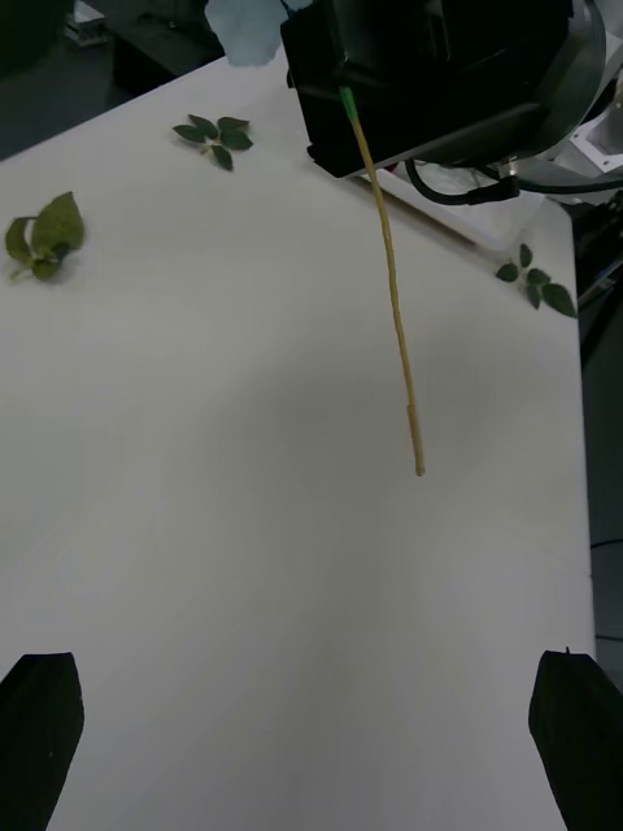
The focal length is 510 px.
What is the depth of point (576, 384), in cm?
69.3
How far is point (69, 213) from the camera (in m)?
0.491
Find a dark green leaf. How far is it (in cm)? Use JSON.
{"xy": [554, 295], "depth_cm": 80.9}
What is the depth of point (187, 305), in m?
0.505
